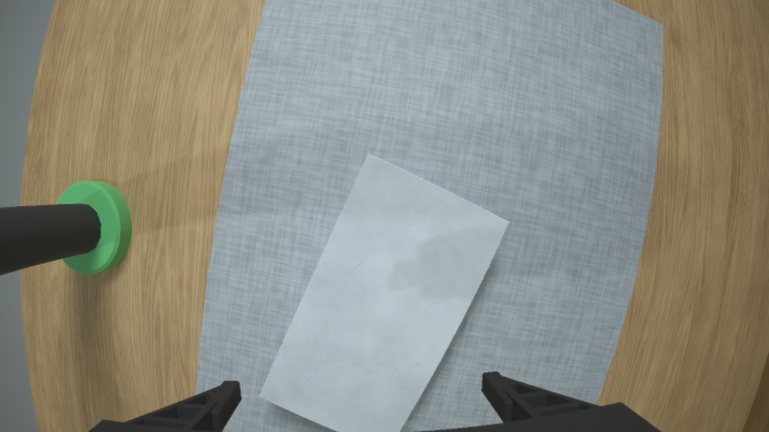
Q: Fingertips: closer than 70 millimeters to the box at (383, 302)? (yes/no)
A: no
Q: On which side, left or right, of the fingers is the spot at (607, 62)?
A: right
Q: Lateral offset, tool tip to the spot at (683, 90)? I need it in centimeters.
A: right by 34.2 centimeters
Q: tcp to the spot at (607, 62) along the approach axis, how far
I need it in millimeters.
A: 185 millimeters
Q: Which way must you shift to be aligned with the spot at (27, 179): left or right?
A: left
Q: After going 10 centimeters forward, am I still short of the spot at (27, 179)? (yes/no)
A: yes
